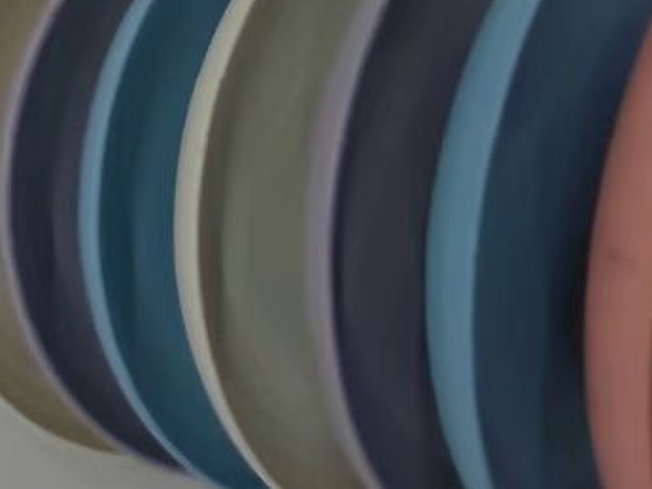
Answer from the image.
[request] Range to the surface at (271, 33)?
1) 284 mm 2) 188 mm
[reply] 1
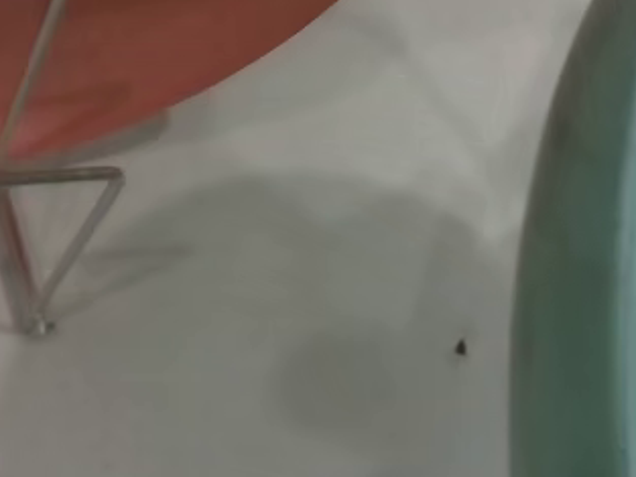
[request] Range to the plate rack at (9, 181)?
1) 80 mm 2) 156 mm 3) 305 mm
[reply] 3
